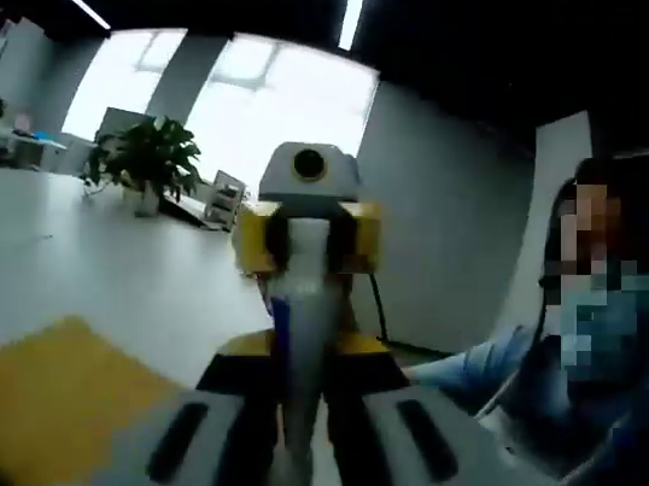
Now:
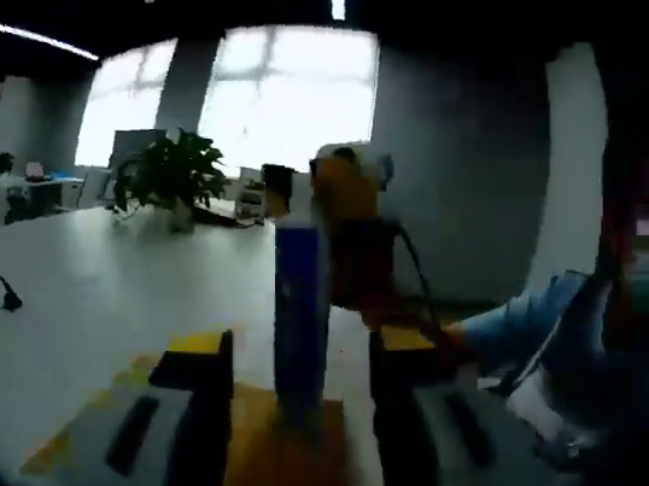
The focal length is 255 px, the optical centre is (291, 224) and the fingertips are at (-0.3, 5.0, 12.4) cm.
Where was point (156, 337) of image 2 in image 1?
[92, 306]
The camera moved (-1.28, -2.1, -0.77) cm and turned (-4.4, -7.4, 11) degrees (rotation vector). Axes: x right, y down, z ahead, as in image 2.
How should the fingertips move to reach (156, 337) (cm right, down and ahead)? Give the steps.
Match in image 1: (92, 306)
Lens distortion: too large to triangulate
Depth by eye ≈ 28.6 cm
Right of the camera ≈ -18.4 cm
Down from the camera ≈ 15.3 cm
Offset = (right, down, depth) - fingertips = (-18.4, 15.3, 28.6) - (-0.3, 5.0, 12.4) = (-18.1, 10.3, 16.2) cm
Between the fingers? no
